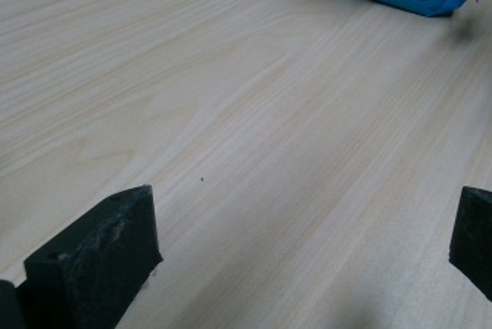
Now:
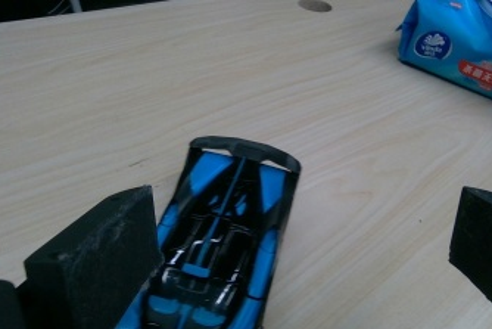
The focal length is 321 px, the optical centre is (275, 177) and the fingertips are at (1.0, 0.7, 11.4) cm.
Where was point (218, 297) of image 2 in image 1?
out of view
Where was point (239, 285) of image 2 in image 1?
out of view
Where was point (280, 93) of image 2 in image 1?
[17, 22]
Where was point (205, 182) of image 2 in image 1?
out of view
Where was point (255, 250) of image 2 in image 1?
out of view
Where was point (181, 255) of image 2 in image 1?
out of view
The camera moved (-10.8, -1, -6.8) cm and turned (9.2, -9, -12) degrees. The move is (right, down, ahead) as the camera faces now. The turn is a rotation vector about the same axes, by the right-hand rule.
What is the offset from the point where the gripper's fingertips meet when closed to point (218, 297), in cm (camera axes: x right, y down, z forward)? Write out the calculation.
In image 1: out of view, so can't triangulate
Depth ~ 13.6 cm
Right of the camera = (x - centre x) * depth / focal length = (218 - 275) * 13.6 / 321 = -2.4 cm
Down from the camera = (y - centre y) * depth / focal length = (297 - 177) * 13.6 / 321 = 5.1 cm
Offset = (right, down, depth) - fingertips = (-2.4, 5.1, 13.6) - (1.0, 0.7, 11.4) = (-3.4, 4.4, 2.2) cm
Is that point where the fingertips would close? no
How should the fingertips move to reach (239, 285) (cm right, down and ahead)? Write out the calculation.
In image 1: out of view, so can't triangulate
Depth ~ 14.2 cm
Right of the camera = (x - centre x) * depth / focal length = (239 - 275) * 14.2 / 321 = -1.6 cm
Down from the camera = (y - centre y) * depth / focal length = (285 - 177) * 14.2 / 321 = 4.8 cm
Offset = (right, down, depth) - fingertips = (-1.6, 4.8, 14.2) - (1.0, 0.7, 11.4) = (-2.6, 4.1, 2.8) cm
Is that point where the fingertips would close? no
